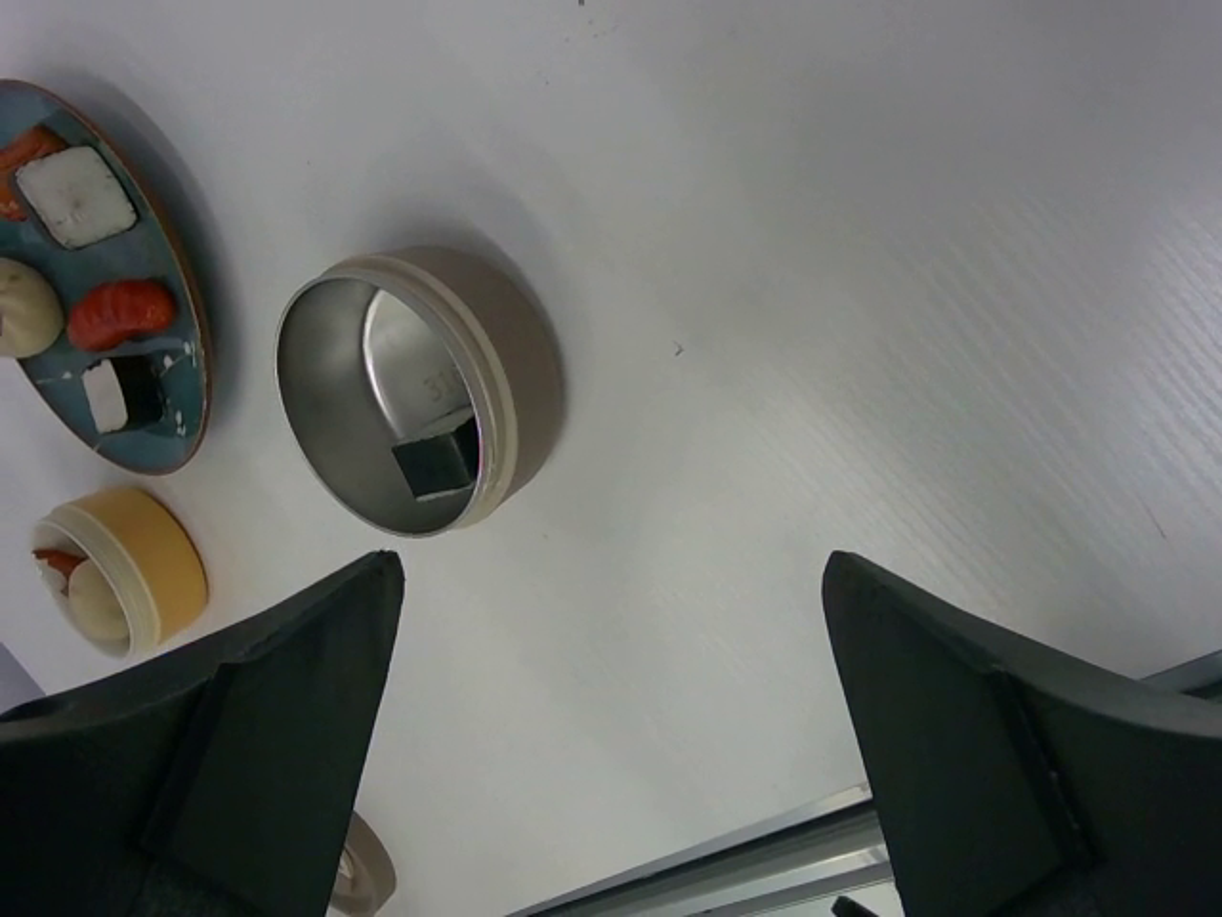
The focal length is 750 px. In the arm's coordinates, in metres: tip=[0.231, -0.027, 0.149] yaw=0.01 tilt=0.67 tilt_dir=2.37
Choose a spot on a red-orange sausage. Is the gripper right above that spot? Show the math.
Red-orange sausage: at (121, 310)
Spot straight below the gripper: (808, 380)
Offset right in the picture: about -0.353 m
Offset up in the picture: about -0.002 m
Picture right, in the arm's axes = (cos(yaw), sin(yaw)) = (cos(0.01), sin(0.01)) = (1.000, 0.010)
Picture up, in the arm's axes = (-sin(yaw), cos(yaw)) = (-0.010, 1.000)
Move = offset right * picture right + offset up * picture up = -0.353 * (1.000, 0.010) + (-0.002) * (-0.010, 1.000) = (-0.353, -0.006) m
Target = tip + move = (0.231, -0.027) + (-0.353, -0.006) = (-0.122, -0.033) m
Length of the move = sqrt((-0.353)^2 + (-0.006)^2) = 0.353 m
Lined up (within 0.02 m)? 0.353 >= 0.02, so no
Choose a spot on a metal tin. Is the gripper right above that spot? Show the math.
Metal tin: at (401, 339)
Spot straight below the gripper: (808, 380)
Offset right in the picture: about -0.187 m
Offset up in the picture: about -0.007 m, after correcting for the viewing angle (in raw pixels, the point is above the landing spot)
Picture right, in the arm's axes = (cos(yaw), sin(yaw)) = (cos(0.01), sin(0.01)) = (1.000, 0.010)
Picture up, in the arm's axes = (-sin(yaw), cos(yaw)) = (-0.010, 1.000)
Move = offset right * picture right + offset up * picture up = -0.187 * (1.000, 0.010) + (-0.007) * (-0.010, 1.000) = (-0.187, -0.009) m
Target = tip + move = (0.231, -0.027) + (-0.187, -0.009) = (0.044, -0.036) m
Length of the move = sqrt((-0.187)^2 + (-0.009)^2) = 0.187 m
Lined up (within 0.02 m)? 0.187 >= 0.02, so no
